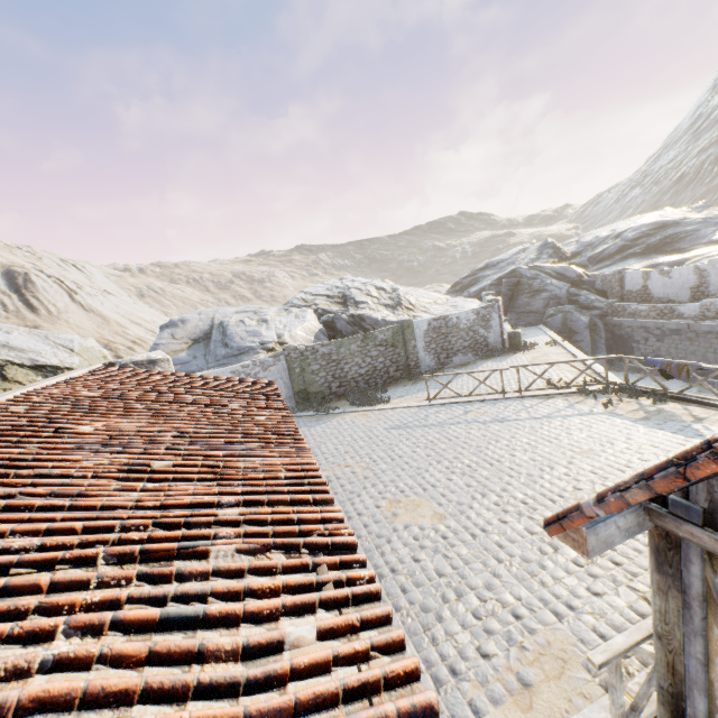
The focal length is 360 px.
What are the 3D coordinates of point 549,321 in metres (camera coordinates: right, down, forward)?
(13.87, -2.74, 26.19)

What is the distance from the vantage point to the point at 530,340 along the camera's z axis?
23141mm

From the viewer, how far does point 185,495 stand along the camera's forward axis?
3277mm

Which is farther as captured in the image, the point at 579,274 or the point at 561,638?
the point at 579,274

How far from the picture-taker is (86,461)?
3672 mm

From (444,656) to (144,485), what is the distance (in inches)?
181

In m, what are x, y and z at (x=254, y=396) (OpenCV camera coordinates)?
(-2.28, 0.82, 7.80)

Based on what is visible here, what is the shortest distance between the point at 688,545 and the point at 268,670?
308cm

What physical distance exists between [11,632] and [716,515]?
404cm

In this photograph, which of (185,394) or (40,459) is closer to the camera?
(40,459)

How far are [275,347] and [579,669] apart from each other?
16.5 m

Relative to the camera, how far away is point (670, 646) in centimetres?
306

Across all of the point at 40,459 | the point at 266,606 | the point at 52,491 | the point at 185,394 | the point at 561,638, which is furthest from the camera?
the point at 185,394

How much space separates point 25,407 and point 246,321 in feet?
51.7

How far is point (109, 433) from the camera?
177 inches

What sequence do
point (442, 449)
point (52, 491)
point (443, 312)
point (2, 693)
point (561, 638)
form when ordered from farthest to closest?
point (443, 312), point (442, 449), point (561, 638), point (52, 491), point (2, 693)

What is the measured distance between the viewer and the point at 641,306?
22.9m

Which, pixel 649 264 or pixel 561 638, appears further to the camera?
pixel 649 264

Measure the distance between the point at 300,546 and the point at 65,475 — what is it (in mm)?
2374

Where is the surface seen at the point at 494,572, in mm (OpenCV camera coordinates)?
(2311, 3653, 6137)

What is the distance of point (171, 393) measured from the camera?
23.4ft

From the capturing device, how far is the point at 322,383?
18.2m

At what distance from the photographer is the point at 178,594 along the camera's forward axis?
2182 mm
